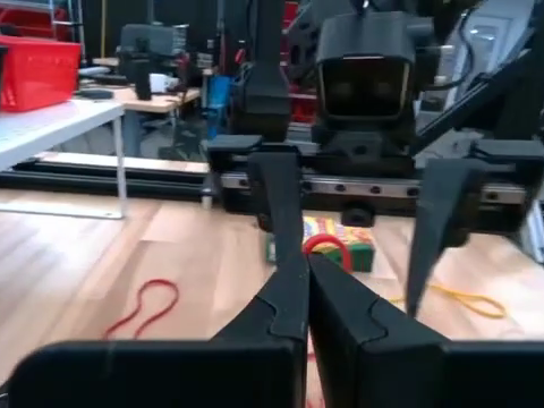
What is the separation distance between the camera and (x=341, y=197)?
22.7 cm

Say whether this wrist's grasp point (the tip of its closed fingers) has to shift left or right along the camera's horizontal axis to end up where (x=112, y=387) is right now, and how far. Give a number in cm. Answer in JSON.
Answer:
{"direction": "left", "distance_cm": 2.6}

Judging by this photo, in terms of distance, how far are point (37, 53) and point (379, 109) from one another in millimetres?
299

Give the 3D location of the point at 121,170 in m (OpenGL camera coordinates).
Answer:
(-0.175, 0.039, -0.428)

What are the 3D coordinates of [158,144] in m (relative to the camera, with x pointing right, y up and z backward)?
(-0.756, 0.394, -2.439)

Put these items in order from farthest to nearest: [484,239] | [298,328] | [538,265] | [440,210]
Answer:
[484,239]
[538,265]
[440,210]
[298,328]

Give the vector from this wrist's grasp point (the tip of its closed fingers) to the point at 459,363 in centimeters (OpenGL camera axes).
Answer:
(0.7, 0.5, 7.5)

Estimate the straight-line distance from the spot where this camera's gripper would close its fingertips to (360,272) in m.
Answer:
0.293

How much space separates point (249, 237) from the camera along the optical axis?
435 mm

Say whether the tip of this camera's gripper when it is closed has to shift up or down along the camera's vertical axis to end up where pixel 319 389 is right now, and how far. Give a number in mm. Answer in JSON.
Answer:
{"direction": "down", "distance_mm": 105}

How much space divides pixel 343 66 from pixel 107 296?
0.867 feet

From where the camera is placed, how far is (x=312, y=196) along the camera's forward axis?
9.09 inches

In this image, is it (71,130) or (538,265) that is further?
(538,265)

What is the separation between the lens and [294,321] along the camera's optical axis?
65 millimetres

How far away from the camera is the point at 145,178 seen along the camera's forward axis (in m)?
0.548

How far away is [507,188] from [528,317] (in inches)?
8.79

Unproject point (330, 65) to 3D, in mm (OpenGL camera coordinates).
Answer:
(29, 70, -185)

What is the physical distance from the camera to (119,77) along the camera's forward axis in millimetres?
1916

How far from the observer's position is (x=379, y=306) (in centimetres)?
7.0

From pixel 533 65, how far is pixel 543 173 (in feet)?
1.235

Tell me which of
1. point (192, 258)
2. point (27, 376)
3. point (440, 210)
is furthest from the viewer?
point (192, 258)

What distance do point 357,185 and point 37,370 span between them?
193 mm

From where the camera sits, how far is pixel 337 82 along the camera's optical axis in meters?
0.193

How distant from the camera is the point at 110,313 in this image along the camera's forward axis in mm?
294

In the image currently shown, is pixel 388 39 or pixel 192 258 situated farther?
pixel 192 258

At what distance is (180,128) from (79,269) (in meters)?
2.211
